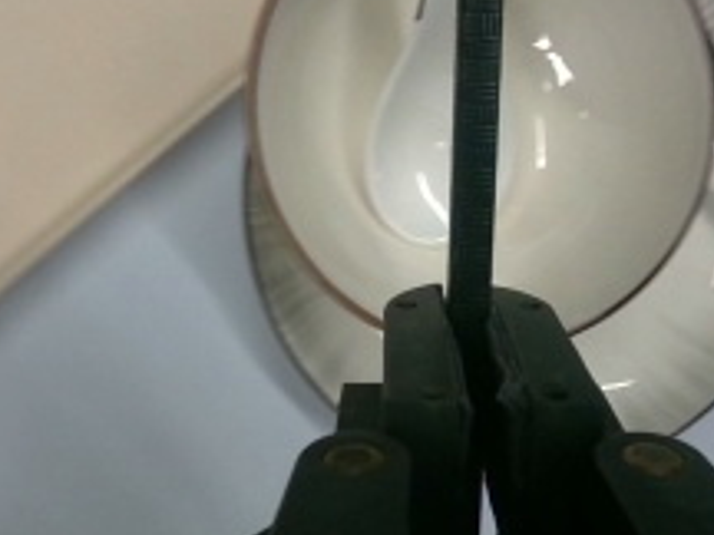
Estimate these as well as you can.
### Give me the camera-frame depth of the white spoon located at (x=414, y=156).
21.1 cm

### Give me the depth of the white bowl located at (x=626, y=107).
19.9 cm

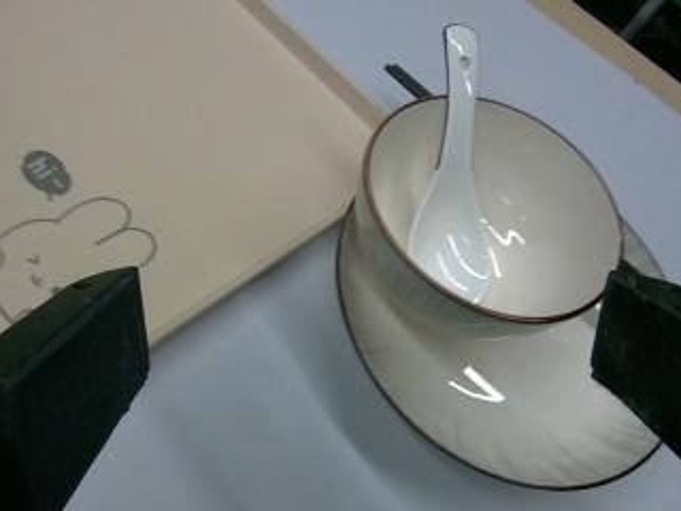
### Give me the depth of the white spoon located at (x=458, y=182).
22.5 cm

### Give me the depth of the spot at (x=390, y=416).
21.5 cm

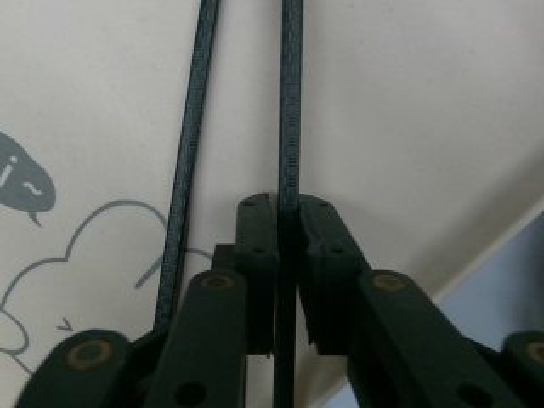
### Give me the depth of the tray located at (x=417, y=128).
10.5 cm

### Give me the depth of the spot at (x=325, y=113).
10.3 cm

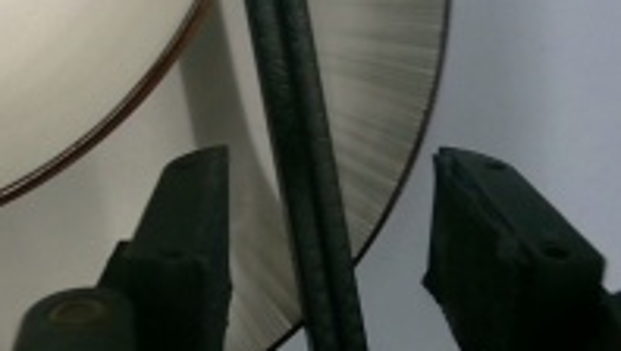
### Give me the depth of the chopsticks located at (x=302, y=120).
10.8 cm

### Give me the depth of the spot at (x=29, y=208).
14.7 cm

